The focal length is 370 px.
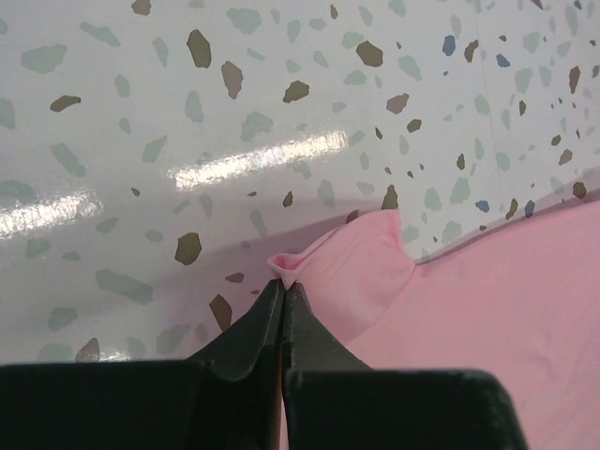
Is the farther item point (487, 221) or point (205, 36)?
point (487, 221)

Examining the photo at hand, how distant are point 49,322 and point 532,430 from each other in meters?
0.39

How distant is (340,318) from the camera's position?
0.770 feet

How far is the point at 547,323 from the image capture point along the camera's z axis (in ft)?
1.07

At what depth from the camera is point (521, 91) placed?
30.3 cm

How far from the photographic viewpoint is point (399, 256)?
254 millimetres

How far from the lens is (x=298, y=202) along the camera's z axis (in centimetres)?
23.3

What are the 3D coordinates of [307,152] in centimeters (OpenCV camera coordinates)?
(0.1, -4.8, 23.2)

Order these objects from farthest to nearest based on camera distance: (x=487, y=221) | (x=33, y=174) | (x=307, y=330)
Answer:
1. (x=487, y=221)
2. (x=33, y=174)
3. (x=307, y=330)

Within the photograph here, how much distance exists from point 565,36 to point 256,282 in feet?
1.12

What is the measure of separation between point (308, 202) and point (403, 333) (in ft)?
0.39

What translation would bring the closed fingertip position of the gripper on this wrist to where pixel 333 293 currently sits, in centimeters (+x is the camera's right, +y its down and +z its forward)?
(2.5, 1.6, 7.9)

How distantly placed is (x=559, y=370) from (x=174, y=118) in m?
0.39

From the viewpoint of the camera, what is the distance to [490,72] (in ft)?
0.94

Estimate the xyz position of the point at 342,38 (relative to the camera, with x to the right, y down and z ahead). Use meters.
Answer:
(0.024, -0.123, 0.236)

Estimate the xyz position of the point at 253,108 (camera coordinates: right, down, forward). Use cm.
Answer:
(-3.1, -7.1, 21.7)

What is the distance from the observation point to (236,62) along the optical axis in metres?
0.21

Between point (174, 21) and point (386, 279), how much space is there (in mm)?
201

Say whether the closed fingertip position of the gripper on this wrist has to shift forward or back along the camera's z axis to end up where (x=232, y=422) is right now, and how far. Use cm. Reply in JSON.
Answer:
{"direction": "back", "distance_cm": 9.6}

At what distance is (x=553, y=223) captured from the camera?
32.2 cm

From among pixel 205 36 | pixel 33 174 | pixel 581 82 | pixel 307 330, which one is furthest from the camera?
pixel 581 82

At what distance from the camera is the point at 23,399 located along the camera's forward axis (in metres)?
0.03

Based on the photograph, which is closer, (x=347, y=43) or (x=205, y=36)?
(x=205, y=36)

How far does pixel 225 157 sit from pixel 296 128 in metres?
0.05

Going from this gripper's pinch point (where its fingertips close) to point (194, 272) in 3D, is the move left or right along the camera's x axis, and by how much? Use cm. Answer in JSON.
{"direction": "left", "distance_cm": 5.6}

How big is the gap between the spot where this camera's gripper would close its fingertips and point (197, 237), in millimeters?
85

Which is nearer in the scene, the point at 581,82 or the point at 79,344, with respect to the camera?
the point at 79,344
